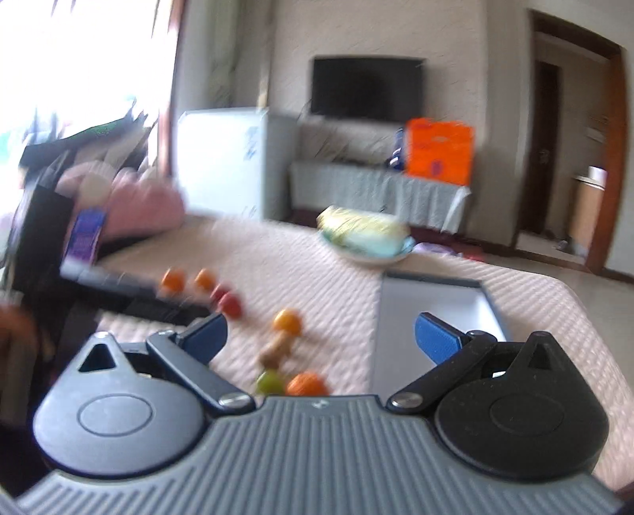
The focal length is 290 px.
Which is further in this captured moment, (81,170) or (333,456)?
(81,170)

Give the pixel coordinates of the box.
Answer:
(432, 305)

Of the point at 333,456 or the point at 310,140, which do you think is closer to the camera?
the point at 333,456

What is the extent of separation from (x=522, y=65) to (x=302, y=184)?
6.340 feet

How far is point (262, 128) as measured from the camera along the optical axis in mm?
1792

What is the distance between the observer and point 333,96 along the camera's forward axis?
208.9 centimetres

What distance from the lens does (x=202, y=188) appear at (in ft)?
6.951

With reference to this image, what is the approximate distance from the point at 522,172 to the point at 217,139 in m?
2.236

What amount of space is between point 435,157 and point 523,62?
1165 millimetres

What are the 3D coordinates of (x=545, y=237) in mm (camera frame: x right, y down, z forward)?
(2505, -69, 2614)

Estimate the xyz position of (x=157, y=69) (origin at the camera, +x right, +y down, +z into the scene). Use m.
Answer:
(-1.350, -1.436, 1.827)

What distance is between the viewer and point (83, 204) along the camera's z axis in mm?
482

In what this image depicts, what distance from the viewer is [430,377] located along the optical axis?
64mm

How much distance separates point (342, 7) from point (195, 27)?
1.280 meters

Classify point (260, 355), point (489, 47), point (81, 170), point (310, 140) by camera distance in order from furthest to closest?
point (310, 140) → point (489, 47) → point (81, 170) → point (260, 355)

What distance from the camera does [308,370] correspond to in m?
0.297

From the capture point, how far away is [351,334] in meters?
0.365

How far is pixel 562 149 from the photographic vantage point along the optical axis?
239.3 cm
